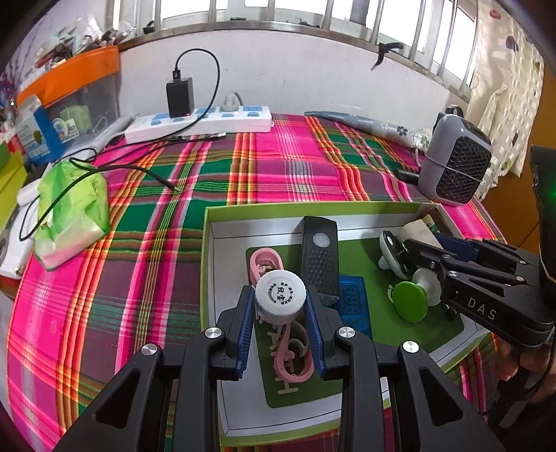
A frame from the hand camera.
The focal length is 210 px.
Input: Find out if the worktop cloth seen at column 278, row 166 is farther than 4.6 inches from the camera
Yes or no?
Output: yes
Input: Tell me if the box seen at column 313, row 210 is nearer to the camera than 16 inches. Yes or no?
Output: yes
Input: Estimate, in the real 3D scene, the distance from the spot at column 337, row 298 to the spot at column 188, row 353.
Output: 3.6 inches
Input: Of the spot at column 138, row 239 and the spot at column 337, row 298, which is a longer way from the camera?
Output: the spot at column 138, row 239
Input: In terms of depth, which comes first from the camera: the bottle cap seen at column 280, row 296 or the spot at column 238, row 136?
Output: the bottle cap seen at column 280, row 296
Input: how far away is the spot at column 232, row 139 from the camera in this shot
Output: 11.3 inches
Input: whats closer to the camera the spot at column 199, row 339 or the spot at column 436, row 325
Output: the spot at column 199, row 339
